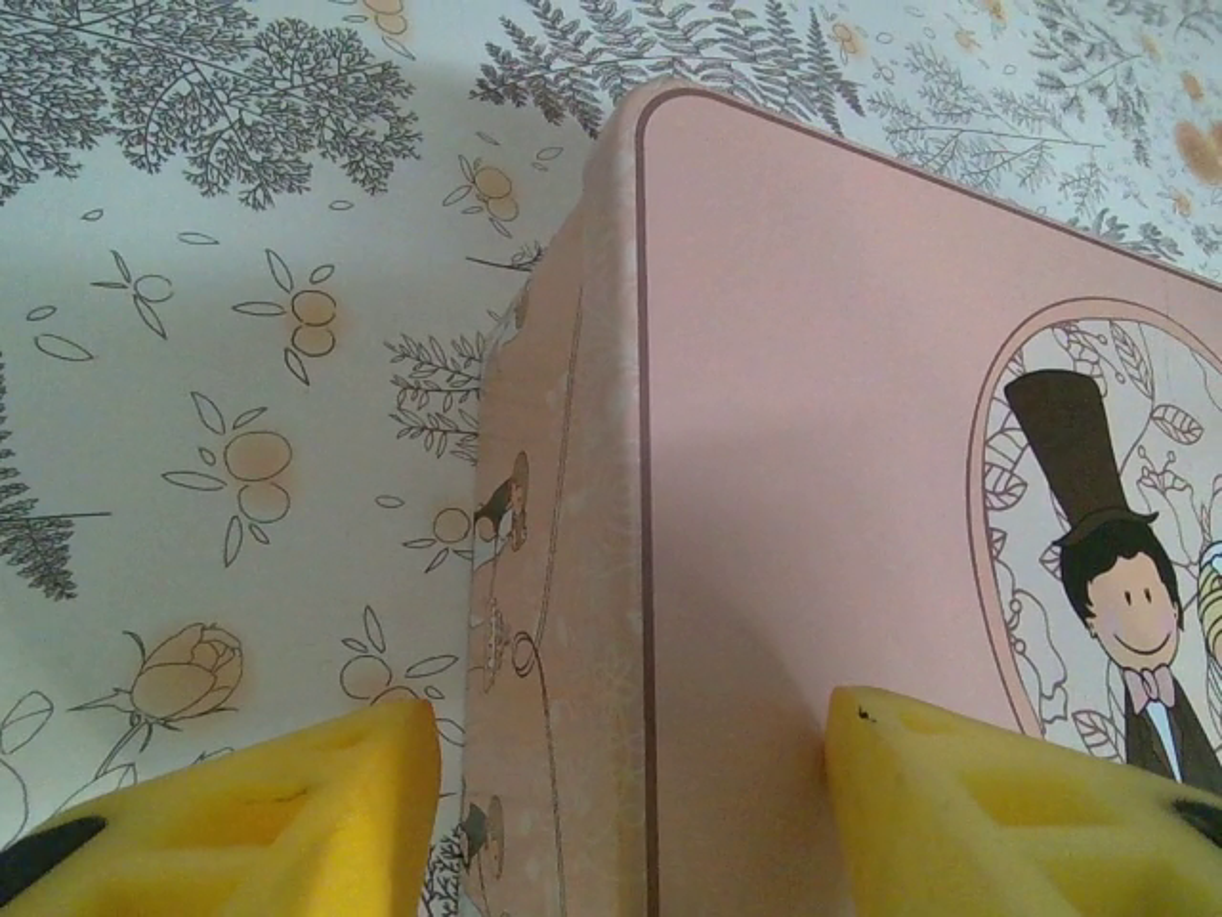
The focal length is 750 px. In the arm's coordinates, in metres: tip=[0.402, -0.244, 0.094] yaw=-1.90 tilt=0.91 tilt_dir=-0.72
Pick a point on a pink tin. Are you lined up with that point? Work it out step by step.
Pink tin: pixel (821, 383)
Going straight down, the gripper lands at: (631, 732)
Gap right in the picture ~ 0.027 m
Gap up in the picture ~ 0.050 m
Picture right, in the arm's axes = (cos(yaw), sin(yaw)) = (cos(-1.90), sin(-1.90)) = (-0.323, -0.946)
Picture up, in the arm's axes = (-sin(yaw), cos(yaw)) = (0.946, -0.323)
Move = gap right * picture right + gap up * picture up = 0.027 * (-0.323, -0.946) + 0.050 * (0.946, -0.323) = (0.039, -0.042) m
New position = tip + move = (0.402, -0.244) + (0.039, -0.042) = (0.441, -0.286) m
Distance to move = sqrt(0.039**2 + (-0.042)**2) = 0.057 m
Lined up (within 0.02 m)? 0.057 >= 0.02, so no
